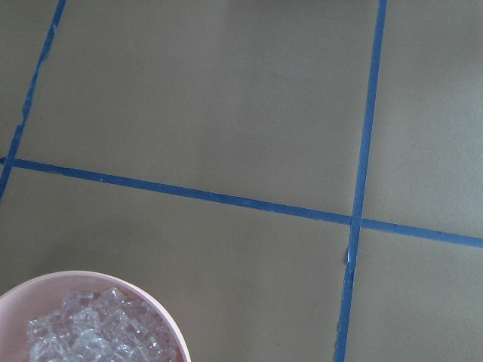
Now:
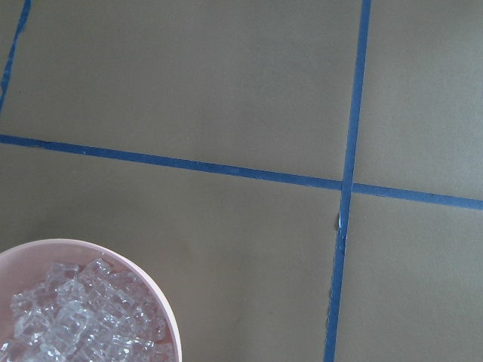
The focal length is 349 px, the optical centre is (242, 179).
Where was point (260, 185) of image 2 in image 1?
[272, 217]
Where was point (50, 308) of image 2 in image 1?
[65, 335]
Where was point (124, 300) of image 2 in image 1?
[137, 330]
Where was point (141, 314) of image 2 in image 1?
[154, 344]
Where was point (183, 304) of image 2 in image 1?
[194, 333]
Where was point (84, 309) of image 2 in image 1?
[99, 338]
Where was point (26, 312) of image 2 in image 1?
[42, 339]
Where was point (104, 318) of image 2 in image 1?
[118, 348]
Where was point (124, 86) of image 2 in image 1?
[142, 116]
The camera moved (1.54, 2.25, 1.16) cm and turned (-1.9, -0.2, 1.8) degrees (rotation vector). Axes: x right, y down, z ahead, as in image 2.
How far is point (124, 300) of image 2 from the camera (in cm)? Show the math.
In image 1: (137, 330)
Lens distortion: small
Corrected for the turn = (137, 330) rotated by (1.9, 0.2, -1.8) degrees = (144, 319)
Shift in x = 144 - 124 = 20 px
Pixels from centre = 144 - 242 = -98 px
Depth = (focal length * move right - pixels from centre * move ahead) / shift = (349 * 1.54 - (-98) * 1.16) / 20 = (537.46 - (-113.68)) / 20 = 651.14 / 20 = 32.6 cm
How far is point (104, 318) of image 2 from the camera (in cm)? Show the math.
In image 1: (118, 348)
Lens distortion: small
Corrected for the turn = (118, 348) rotated by (1.9, 0.2, -1.8) degrees = (126, 337)
Shift in x = 126 - 104 = 22 px
Pixels from centre = 126 - 242 = -116 px
Depth = (focal length * move right - pixels from centre * move ahead) / shift = (349 * 1.54 - (-116) * 1.16) / 22 = (537.46 - (-134.56)) / 22 = 672.02 / 22 = 30.5 cm
